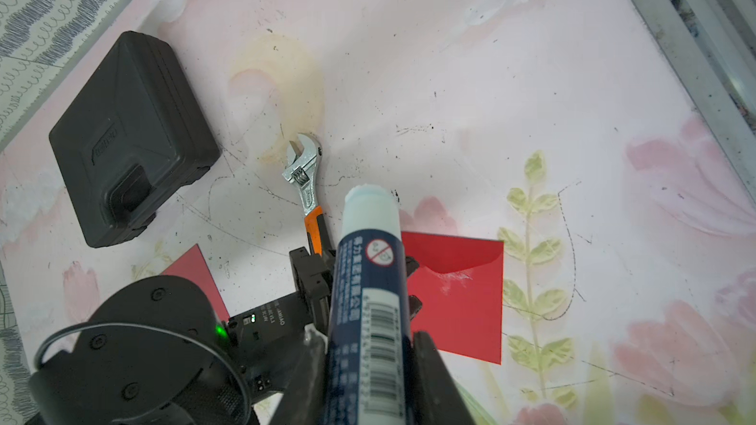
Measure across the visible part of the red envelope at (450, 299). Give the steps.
Real size: about 10.8 cm
Edges: (450, 352), (452, 236)
Apparent size = sqrt((452 - 450)^2 + (352 - 236)^2) = 116 px
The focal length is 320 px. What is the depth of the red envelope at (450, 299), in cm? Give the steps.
Depth = focal length * real size / apparent size = 320 * 10.8 / 116 = 29.8 cm
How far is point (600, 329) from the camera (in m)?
0.273
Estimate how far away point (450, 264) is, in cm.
32.0
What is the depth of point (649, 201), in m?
0.258
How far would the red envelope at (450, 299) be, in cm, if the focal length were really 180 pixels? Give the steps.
Depth = focal length * real size / apparent size = 180 * 10.8 / 116 = 16.8 cm
